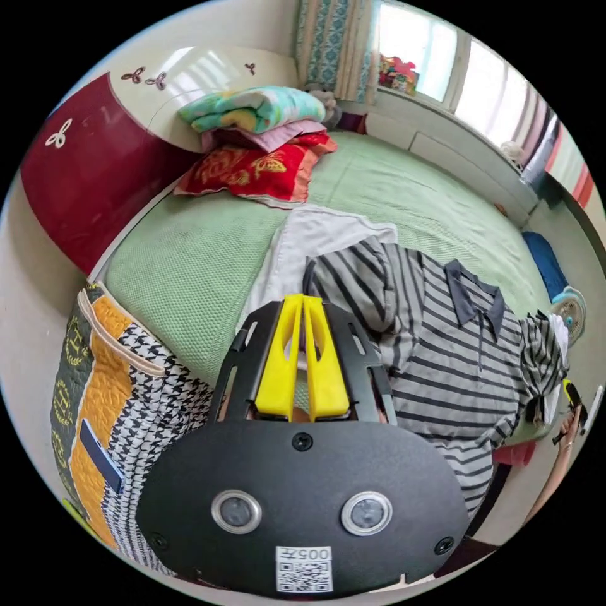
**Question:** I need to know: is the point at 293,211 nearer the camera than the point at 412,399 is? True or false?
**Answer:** false

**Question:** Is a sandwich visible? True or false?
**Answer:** false

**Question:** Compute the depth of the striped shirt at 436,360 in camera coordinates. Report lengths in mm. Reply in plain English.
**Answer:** Roughly 278 mm from the viewpoint.

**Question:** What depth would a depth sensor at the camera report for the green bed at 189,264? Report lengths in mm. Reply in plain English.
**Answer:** Roughly 325 mm from the viewpoint.

